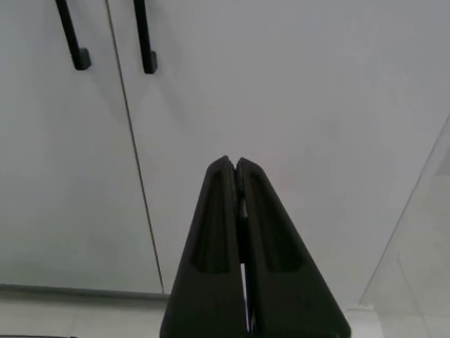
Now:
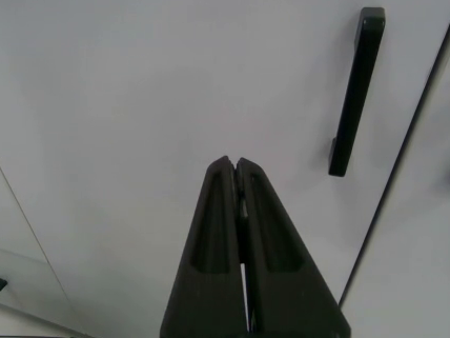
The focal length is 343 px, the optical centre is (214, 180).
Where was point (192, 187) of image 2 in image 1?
[11, 101]
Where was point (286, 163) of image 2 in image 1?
[53, 68]
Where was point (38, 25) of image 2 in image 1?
out of view
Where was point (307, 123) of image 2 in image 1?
[51, 39]
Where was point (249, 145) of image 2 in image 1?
[29, 61]
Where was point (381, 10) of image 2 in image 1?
out of view
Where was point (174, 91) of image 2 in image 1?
out of view
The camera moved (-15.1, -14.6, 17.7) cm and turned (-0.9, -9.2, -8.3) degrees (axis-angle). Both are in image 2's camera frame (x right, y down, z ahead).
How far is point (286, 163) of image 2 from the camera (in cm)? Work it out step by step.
Match in image 1: (53, 68)
Lens distortion: small
Without the rotation = (53, 68) rotated by (0.9, 9.2, 8.3) degrees = (132, 51)
Parallax in x = 132 - 286 = -154 px
Pixels from centre = 132 - 214 = -82 px
Depth = (focal length * move right - pixels from centre * move ahead) / parallax = (343 * (-15.1) - (-82) * 17.7) / (-154) = (-5179.3 - (-1451.4)) / (-154) = -3727.9 / (-154) = 24.2 cm
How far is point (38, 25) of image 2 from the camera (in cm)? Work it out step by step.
Match in image 1: out of view, so can't triangulate
Depth by eye ≈ 23.7 cm
